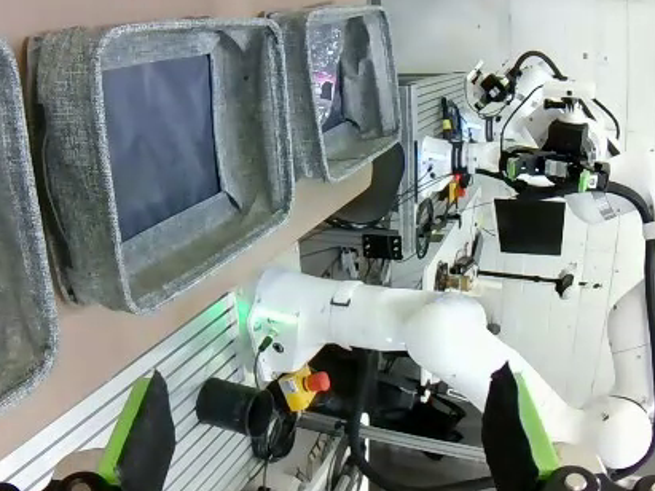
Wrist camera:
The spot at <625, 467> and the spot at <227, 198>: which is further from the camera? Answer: The spot at <625, 467>.
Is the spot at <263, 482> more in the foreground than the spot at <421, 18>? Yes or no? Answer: Yes.
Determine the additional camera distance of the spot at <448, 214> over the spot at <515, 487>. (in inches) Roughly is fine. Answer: 89 inches.
